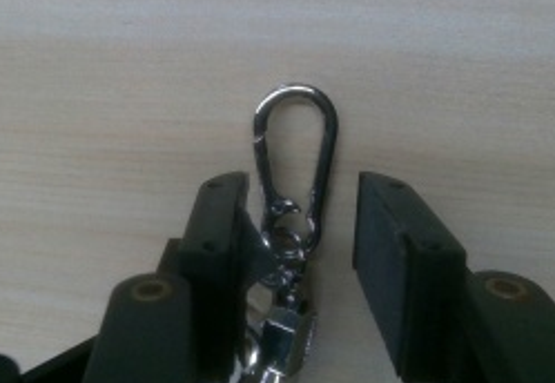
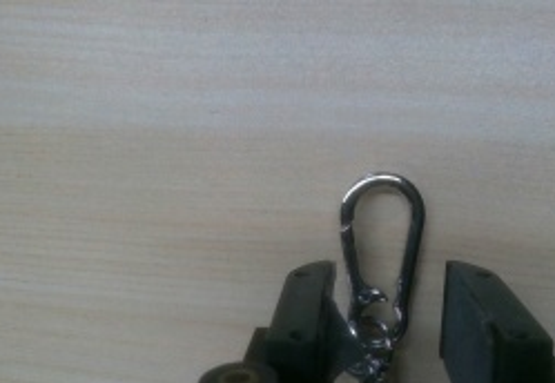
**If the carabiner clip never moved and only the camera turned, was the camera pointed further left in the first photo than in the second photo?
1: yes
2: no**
2

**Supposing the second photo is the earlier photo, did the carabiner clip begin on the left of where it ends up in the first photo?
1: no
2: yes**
1

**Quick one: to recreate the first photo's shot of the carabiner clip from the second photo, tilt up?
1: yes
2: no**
2

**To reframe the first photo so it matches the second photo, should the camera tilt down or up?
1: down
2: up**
2

